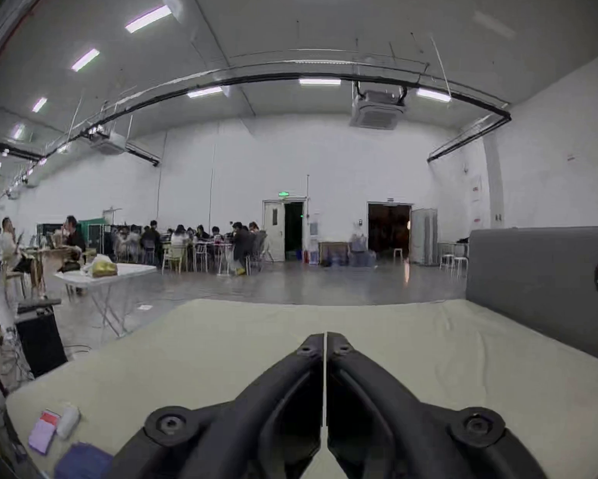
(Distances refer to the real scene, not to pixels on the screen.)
Prompt: How far does point column 390, row 308 sit from point column 411, row 245?
Response: 651 centimeters

Prompt: In terms of depth, which comes first from the camera: point column 352, row 275 or point column 160, row 198?
Response: point column 352, row 275

Prompt: What is the true 3D distance from point column 338, row 210 to point column 160, row 198?
Response: 676 centimeters

Prompt: Tell me if point column 205, row 164 is beyond 400 centimeters from the camera.
Response: yes

Prompt: Depth-wise, point column 338, row 210 or point column 390, row 308: which comes first?
Response: point column 390, row 308

Prompt: Which of point column 342, row 97 and point column 411, row 245 is the camera farther from?
Response: point column 411, row 245

Prompt: Compute the norm of the vector from point column 352, row 275 to point column 342, row 97.
Response: 546 centimeters

